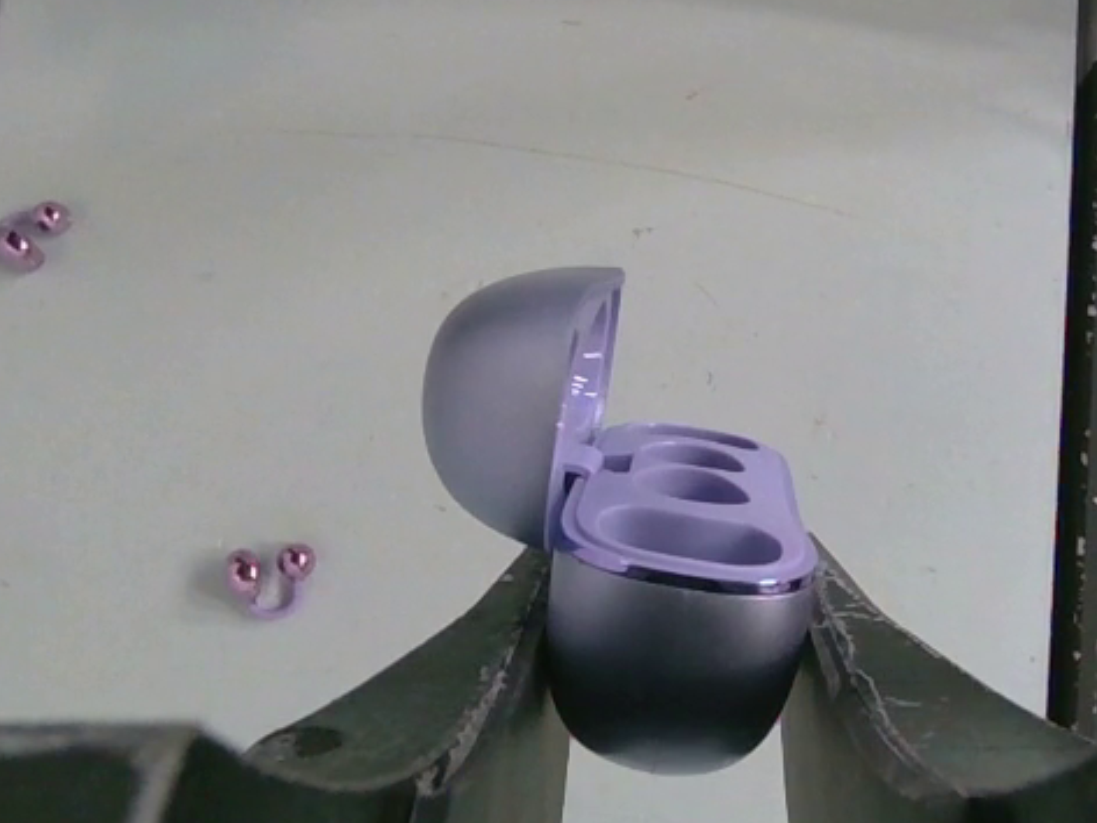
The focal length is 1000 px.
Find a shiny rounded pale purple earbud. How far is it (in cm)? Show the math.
Location: (33, 224)
Opposite edges: (1, 263), (61, 203)
Size in the image = sqrt((61 - 1)**2 + (263 - 203)**2) = 85 px
Real size ~ 3.2 cm
Depth = focal length * real size / size in the image = 1000 * 3.2 / 85 = 37.6 cm
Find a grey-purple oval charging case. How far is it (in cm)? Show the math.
Location: (656, 503)
Opposite edges: (515, 277), (754, 748)
Size in the image = sqrt((754 - 515)**2 + (748 - 277)**2) = 528 px
Real size ~ 5.7 cm
Depth = focal length * real size / size in the image = 1000 * 5.7 / 528 = 10.8 cm
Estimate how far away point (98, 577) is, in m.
0.346
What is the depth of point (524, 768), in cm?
9.7
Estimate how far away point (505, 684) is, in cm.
9.1
